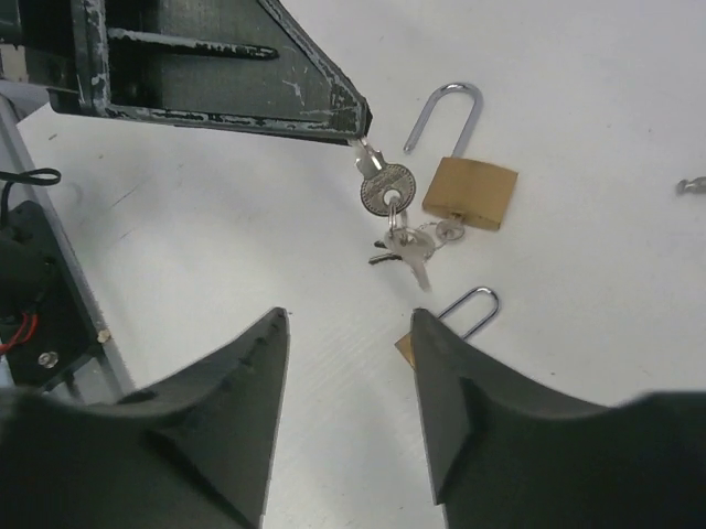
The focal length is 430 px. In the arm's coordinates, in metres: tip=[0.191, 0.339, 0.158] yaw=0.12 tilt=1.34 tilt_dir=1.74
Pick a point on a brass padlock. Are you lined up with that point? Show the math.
Brass padlock: pixel (471, 190)
Spot straight below the gripper: (401, 390)
Error right in the picture ≈ 0.058 m
Error up in the picture ≈ 0.132 m
Picture right, in the arm's axes = (cos(yaw), sin(yaw)) = (cos(0.12), sin(0.12)) = (0.993, 0.120)
Picture up, in the arm's axes = (-sin(yaw), cos(yaw)) = (-0.120, 0.993)
Move = error right × picture right + error up × picture up = 0.058 × (0.993, 0.120) + 0.132 × (-0.120, 0.993) = (0.042, 0.138) m
New position = tip + move = (0.191, 0.339) + (0.042, 0.138) = (0.233, 0.477) m
Length of the move = √(0.042² + 0.138²) = 0.144 m
Lined up (within 0.02 m)? 0.144 ≥ 0.02, so no
